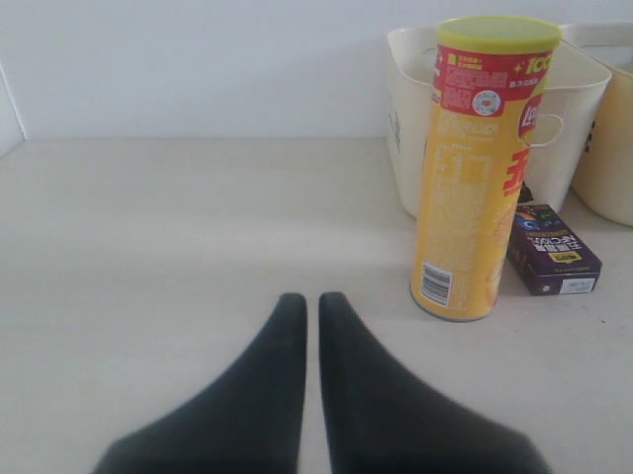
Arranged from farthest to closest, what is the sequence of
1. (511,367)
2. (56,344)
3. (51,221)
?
(51,221) > (56,344) > (511,367)

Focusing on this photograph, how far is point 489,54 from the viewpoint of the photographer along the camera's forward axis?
0.270 m

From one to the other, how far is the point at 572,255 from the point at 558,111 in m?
0.116

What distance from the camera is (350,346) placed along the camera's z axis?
0.088 metres

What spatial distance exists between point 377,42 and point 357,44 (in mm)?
25

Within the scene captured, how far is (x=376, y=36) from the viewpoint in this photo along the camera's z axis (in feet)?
1.980

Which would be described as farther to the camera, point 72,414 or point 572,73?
point 572,73

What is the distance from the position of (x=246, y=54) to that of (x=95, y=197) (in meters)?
0.255

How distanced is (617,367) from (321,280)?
21.8 cm

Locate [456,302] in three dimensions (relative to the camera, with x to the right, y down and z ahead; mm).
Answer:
(104, 64, 358)

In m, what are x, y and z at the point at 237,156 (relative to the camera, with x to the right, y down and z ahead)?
(-0.100, -0.076, 0.634)

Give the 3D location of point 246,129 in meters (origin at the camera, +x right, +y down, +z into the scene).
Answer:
(-0.094, -0.119, 0.678)

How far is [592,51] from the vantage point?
59.6cm

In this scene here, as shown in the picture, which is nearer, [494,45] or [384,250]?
[494,45]

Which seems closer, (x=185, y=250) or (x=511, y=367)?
(x=511, y=367)

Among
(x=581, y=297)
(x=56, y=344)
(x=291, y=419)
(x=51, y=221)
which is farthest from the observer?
(x=51, y=221)

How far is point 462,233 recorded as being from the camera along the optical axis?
327mm

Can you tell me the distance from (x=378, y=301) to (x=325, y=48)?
1.182ft

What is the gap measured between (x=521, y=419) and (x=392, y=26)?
465 millimetres

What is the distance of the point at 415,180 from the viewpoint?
1.517ft

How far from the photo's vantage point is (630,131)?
42.3 centimetres

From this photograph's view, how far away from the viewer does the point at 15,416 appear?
309mm

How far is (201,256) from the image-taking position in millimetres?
448
